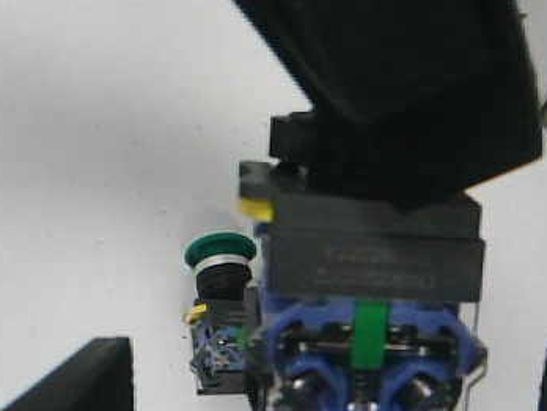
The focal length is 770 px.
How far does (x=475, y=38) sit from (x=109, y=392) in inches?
2.50

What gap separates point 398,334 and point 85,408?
54mm

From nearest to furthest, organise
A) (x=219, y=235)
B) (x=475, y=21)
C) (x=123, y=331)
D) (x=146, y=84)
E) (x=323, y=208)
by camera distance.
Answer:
(x=475, y=21) < (x=323, y=208) < (x=123, y=331) < (x=219, y=235) < (x=146, y=84)

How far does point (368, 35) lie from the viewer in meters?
0.087

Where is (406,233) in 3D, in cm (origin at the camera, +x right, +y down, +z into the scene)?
(2.1, 0.5, 12.3)

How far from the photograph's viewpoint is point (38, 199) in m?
0.416

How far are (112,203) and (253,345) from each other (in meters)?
0.314

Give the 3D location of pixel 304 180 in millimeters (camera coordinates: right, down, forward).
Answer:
(5, -4, 131)

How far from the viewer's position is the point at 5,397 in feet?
1.157

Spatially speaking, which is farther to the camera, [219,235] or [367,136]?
[219,235]

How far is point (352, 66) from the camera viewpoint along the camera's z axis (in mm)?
89

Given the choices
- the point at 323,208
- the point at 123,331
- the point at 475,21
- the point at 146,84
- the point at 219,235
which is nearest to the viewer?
the point at 475,21

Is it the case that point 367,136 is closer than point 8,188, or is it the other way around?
point 367,136

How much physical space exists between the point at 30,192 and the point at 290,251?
31.8 centimetres

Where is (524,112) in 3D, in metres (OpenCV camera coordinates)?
(0.031, -0.011, 0.093)

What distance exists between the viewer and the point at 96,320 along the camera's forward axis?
1.273 ft

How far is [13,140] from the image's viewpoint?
43.3 cm

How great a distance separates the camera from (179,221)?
1.454ft

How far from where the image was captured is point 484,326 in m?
0.494

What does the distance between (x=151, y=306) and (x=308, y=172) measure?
0.942ft

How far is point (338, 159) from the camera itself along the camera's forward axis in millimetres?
124

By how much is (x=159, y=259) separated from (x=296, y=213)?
307 millimetres

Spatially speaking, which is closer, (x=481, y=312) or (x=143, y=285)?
(x=143, y=285)
